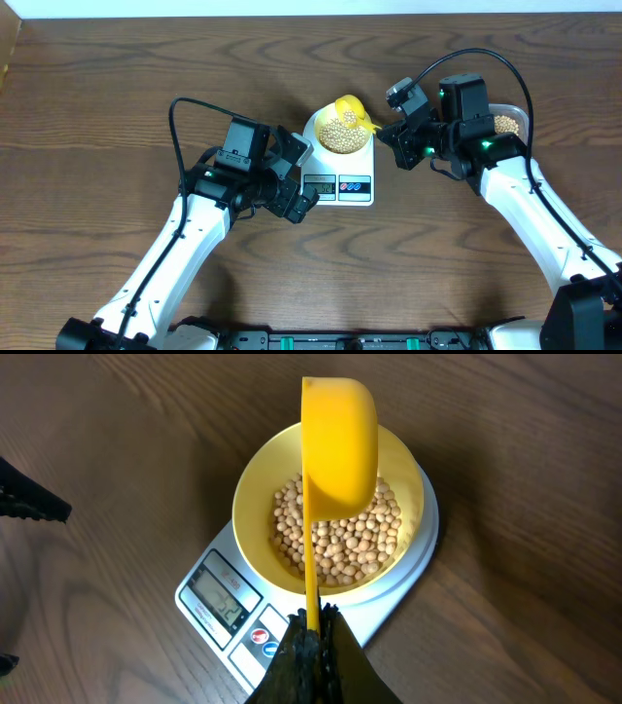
If you measured straight from point (158, 673) to the scoop at (340, 442) with a ruler, what would you get? In centimeters, please. Tell me briefly.
roughly 26.7 cm
Tell me which of the scoop at (340, 442) and point (296, 524) is more distant from the lens. Tell me briefly.
I'd go with point (296, 524).
depth of point (54, 636)
In centimeters, please. Tell me briefly.
The depth is 32.0 cm.
Could you work out the distance between point (54, 636) and point (296, 524)? In centimeters, please. Tell me briefly.
Roughly 29.1 cm.
In the actual world, point (540, 376) is how far from point (535, 618)? In centimeters, please. Tell me briefly.
Around 20.3 cm.
